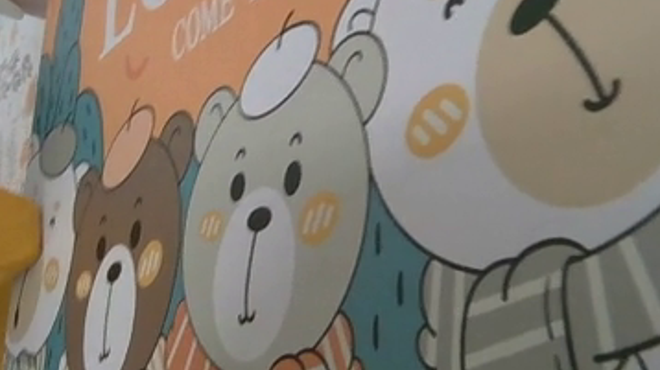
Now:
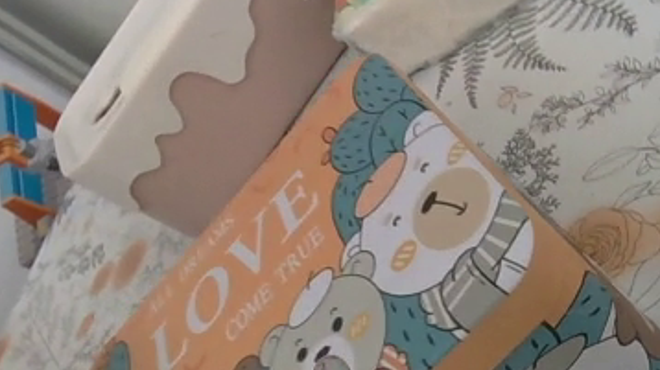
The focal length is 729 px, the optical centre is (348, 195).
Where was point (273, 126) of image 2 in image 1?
out of view
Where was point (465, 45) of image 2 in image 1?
out of view
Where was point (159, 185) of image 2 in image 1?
out of view
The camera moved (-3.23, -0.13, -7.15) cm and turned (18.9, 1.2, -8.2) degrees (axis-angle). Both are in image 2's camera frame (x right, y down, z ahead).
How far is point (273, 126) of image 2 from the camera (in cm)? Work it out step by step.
Match in image 1: out of view, so can't triangulate
Estimated depth ≈ 42.4 cm
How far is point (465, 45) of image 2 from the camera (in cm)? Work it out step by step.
Match in image 1: out of view, so can't triangulate
Estimated depth ≈ 34.3 cm
